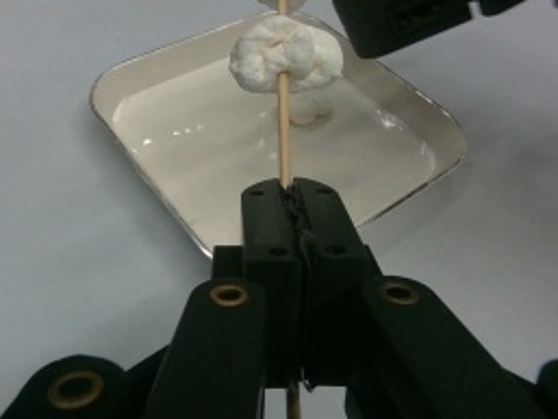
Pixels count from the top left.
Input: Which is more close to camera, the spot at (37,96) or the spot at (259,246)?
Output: The spot at (259,246).
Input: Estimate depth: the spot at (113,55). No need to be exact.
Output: Approx. 28 cm.
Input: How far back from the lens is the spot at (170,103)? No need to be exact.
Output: Approx. 26 cm.
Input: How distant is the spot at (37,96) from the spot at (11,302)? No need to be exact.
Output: Approx. 13 cm.
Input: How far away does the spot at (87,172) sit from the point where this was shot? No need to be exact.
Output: Approx. 22 cm.
